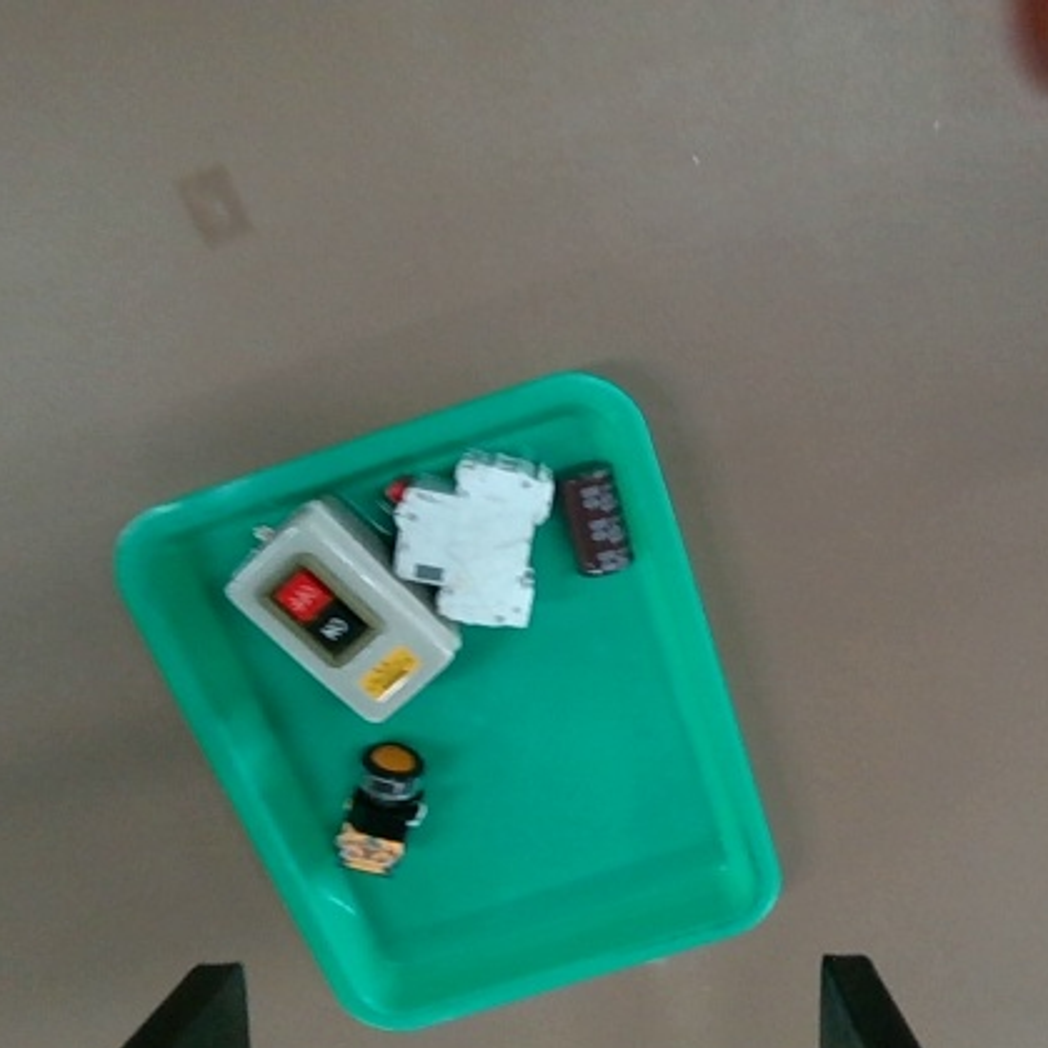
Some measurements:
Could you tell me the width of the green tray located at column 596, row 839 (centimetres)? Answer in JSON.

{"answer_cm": 26.3}

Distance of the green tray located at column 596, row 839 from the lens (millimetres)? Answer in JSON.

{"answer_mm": 556}

